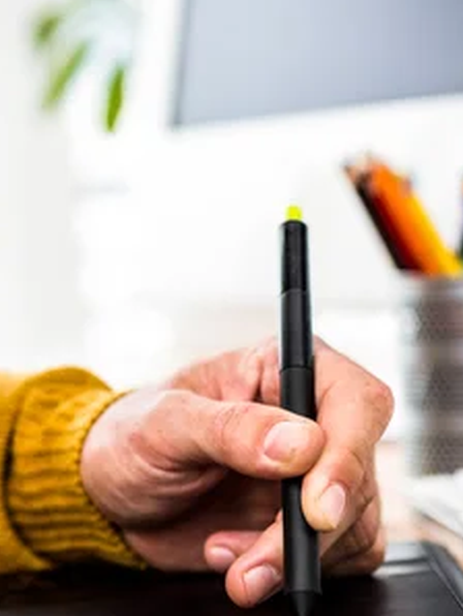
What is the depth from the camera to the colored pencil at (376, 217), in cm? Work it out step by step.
Opposite edges: (351, 163), (409, 273)
True size across the line of sight ~ 6.7 cm
Size in pixels = sqrt((409 - 351)**2 + (273 - 163)**2) = 124 px
Focal length ~ 1310 px
Distance from the camera = focal length * true size / size in pixels = 1310 * 6.7 / 124 = 70.8 cm
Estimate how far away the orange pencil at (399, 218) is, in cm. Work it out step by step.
Opposite edges: (374, 162), (435, 273)
True size across the line of sight ~ 6.7 cm
Size in pixels = sqrt((435 - 374)**2 + (273 - 162)**2) = 127 px
Distance from the camera = focal length * true size / size in pixels = 1310 * 6.7 / 127 = 69.1 cm
